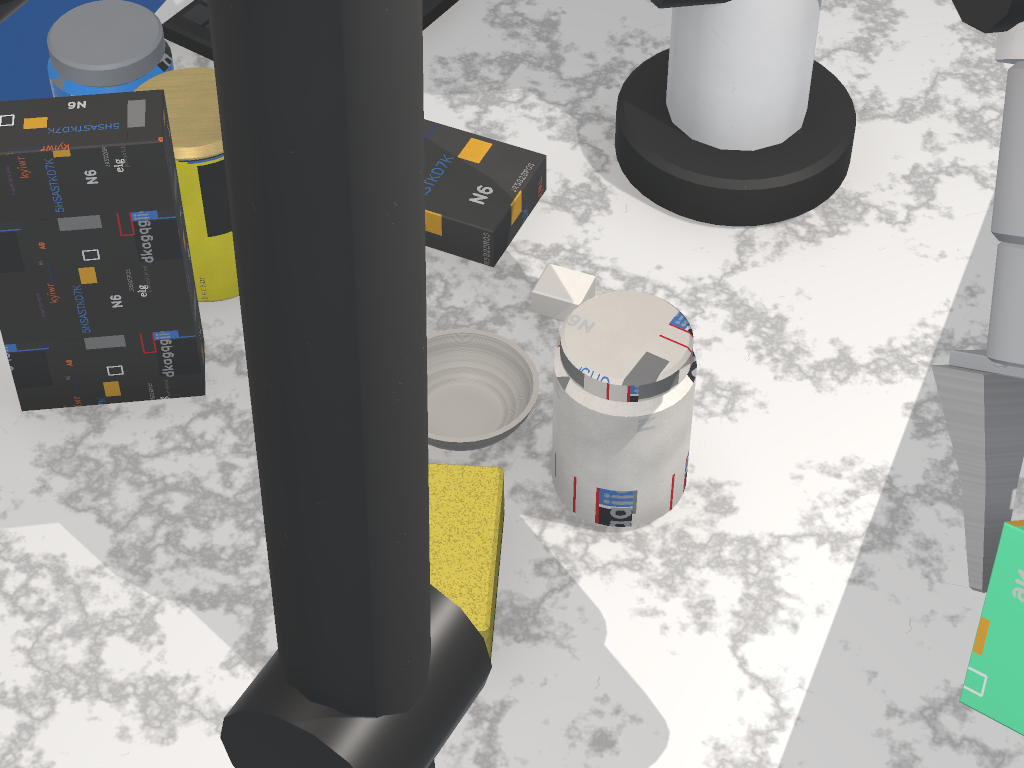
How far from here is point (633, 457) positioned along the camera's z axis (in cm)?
95.4

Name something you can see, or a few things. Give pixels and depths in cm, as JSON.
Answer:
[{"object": "box", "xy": [95, 253], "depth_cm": 97.9}]

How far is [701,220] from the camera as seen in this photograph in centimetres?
114.7

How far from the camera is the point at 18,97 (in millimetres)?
1756

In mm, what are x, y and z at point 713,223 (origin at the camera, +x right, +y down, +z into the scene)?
(114, -91, 1146)

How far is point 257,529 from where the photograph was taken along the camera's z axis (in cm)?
99.9

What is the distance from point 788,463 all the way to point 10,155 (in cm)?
41.1

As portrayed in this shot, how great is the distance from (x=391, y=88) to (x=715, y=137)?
67.6cm

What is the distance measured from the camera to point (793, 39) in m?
1.093

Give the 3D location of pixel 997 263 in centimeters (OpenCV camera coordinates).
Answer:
(17.4, -4.3, 72.2)

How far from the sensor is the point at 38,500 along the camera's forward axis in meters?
1.012

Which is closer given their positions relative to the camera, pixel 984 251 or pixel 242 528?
pixel 242 528

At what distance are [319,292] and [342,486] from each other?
0.079m

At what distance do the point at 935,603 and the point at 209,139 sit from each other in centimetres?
43.0

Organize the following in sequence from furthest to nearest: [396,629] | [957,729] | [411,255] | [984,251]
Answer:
[984,251], [957,729], [396,629], [411,255]

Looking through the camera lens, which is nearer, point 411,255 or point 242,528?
point 411,255

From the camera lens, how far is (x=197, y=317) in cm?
105.1

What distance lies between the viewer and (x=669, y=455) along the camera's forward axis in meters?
0.965
